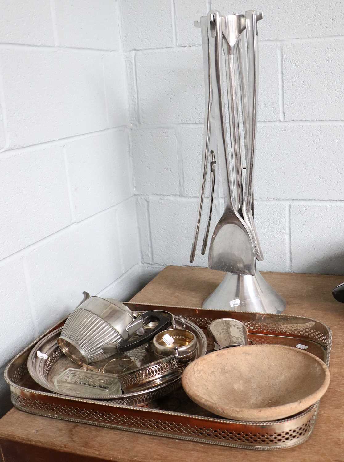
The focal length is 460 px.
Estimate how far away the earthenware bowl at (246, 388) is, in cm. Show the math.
Edge pixels: (181, 382), (329, 382)
Actual span ≈ 18.1 cm
Apparent span = 329 - 181 = 148 px
Depth = focal length * actual span / apparent span = 460 * 18.1 / 148 = 56.3 cm
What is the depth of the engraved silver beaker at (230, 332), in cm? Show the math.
Edge pixels: (208, 332), (248, 332)
Actual span ≈ 6.0 cm
Apparent span = 248 - 208 = 40 px
Depth = focal length * actual span / apparent span = 460 * 6.0 / 40 = 69.0 cm
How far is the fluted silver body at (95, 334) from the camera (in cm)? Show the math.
Edge pixels: (66, 355), (121, 303)
Actual span ≈ 11.4 cm
Apparent span = sqrt((121 - 66)^2 + (355 - 303)^2) = 76 px
Depth = focal length * actual span / apparent span = 460 * 11.4 / 76 = 69.0 cm
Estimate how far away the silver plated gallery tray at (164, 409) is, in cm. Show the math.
Edge pixels: (6, 381), (319, 403)
Actual span ≈ 37.5 cm
Apparent span = sqrt((319 - 6)^2 + (403 - 381)^2) = 314 px
Depth = focal length * actual span / apparent span = 460 * 37.5 / 314 = 54.9 cm
